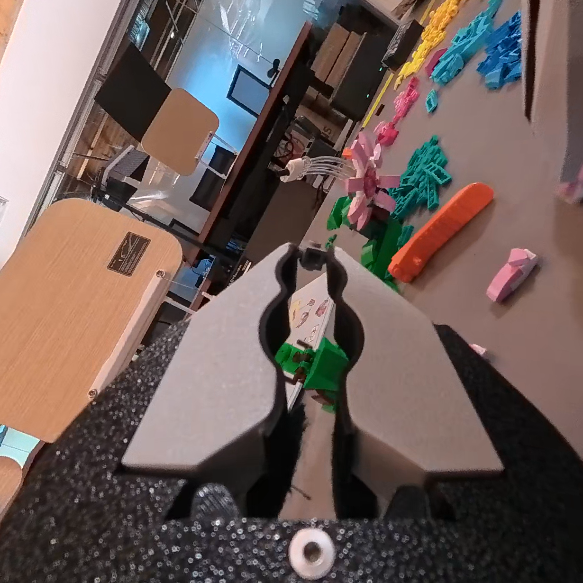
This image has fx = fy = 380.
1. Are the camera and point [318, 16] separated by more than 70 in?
yes
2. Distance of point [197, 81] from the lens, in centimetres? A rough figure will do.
approx. 370 cm
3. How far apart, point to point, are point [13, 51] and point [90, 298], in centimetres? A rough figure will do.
approx. 407 cm
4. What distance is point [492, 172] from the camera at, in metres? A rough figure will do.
approx. 0.21 m
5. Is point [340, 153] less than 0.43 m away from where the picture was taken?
no
